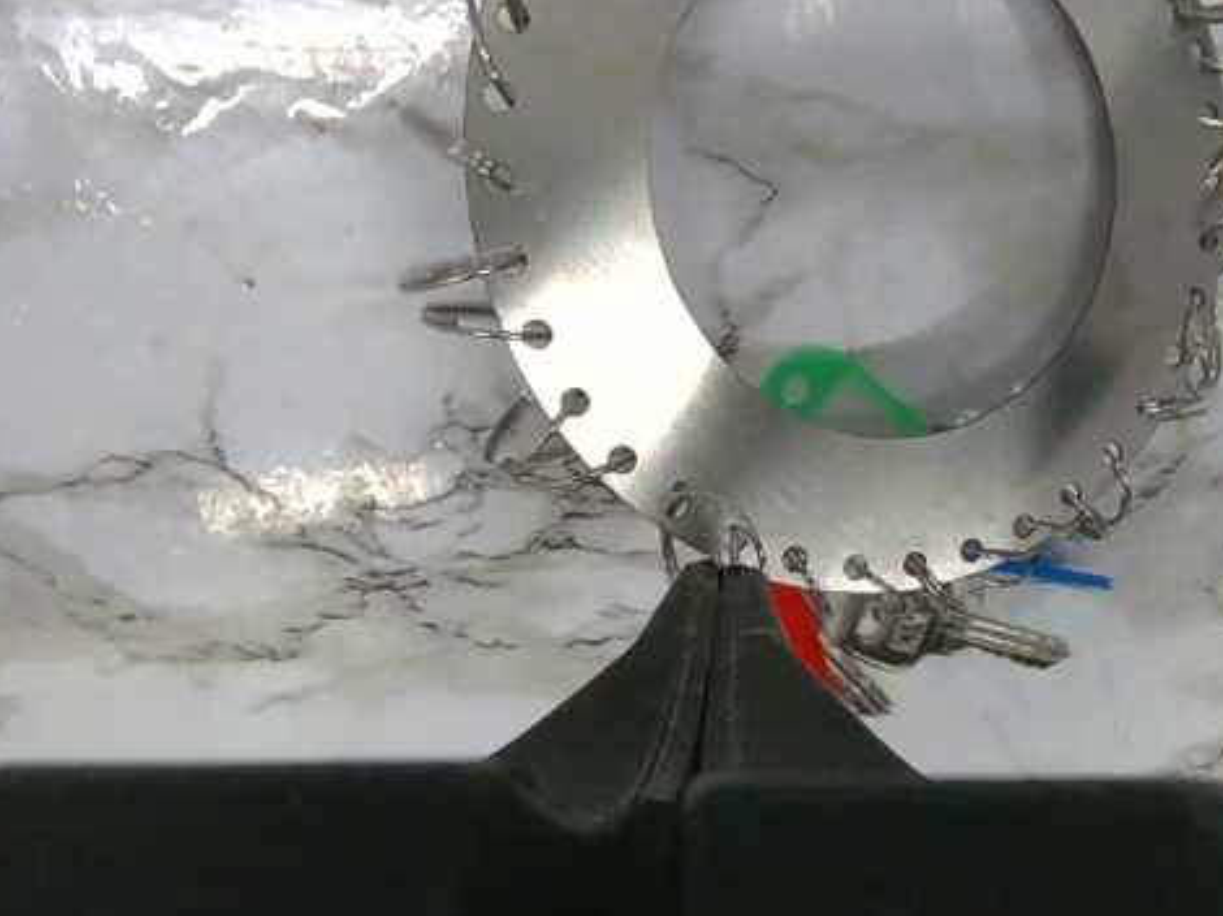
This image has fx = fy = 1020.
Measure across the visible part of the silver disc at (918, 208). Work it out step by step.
True size: about 13.5 cm
Edges: (472, 208), (1200, 208)
Size in pixels = 1200 - 472 = 728 px
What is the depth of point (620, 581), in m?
0.204
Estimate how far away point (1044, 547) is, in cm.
22.0
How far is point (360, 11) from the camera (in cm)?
16.3
